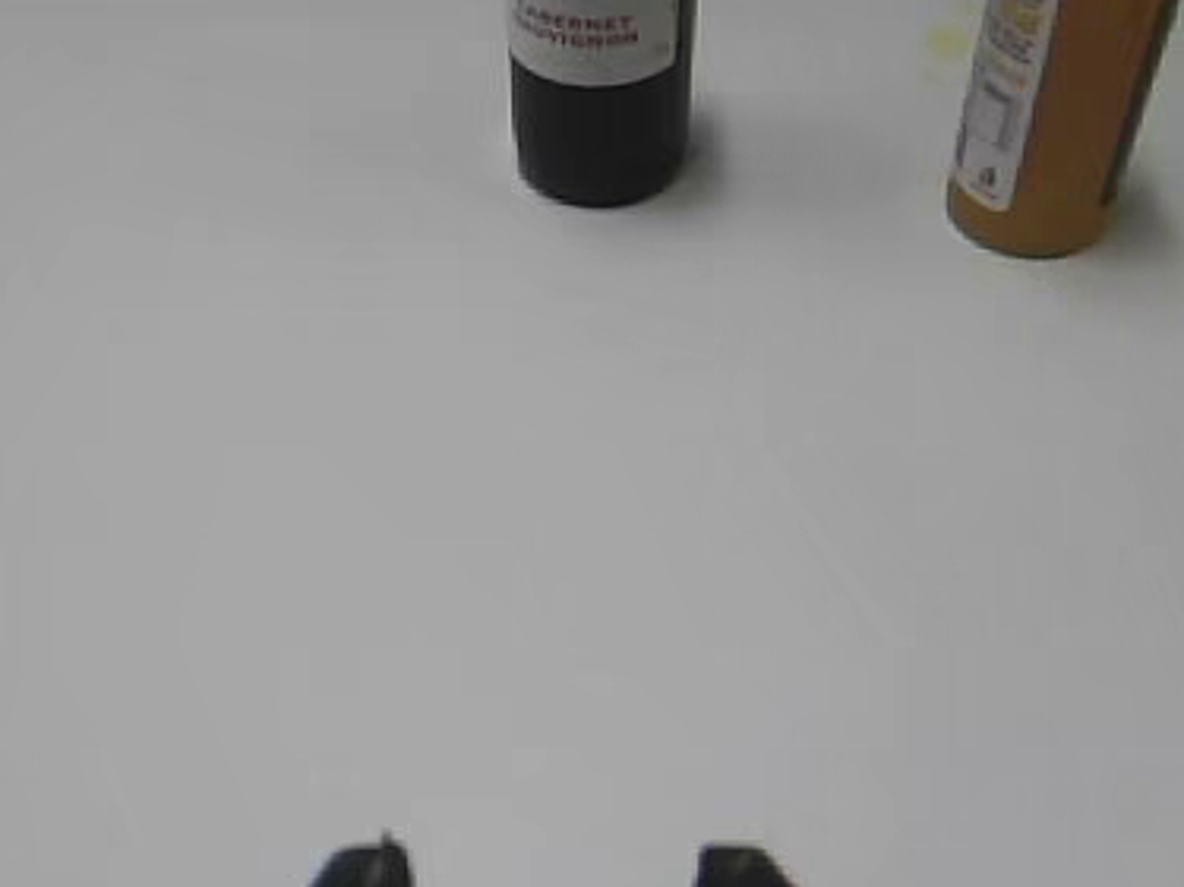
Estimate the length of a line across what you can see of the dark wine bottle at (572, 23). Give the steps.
Physical span ~ 5.7 cm
Endpoints: (506, 23), (693, 23)
Apparent span = 693 - 506 = 187 px
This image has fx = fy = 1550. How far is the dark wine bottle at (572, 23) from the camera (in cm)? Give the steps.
Distance from the camera = focal length * physical span / apparent span = 1550 * 5.7 / 187 = 47.2 cm
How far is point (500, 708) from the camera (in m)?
0.402
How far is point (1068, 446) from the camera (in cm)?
44.3
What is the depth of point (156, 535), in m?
0.450
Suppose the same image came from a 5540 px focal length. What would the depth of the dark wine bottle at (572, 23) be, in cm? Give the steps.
Distance from the camera = focal length * physical span / apparent span = 5540 * 5.7 / 187 = 168.9 cm
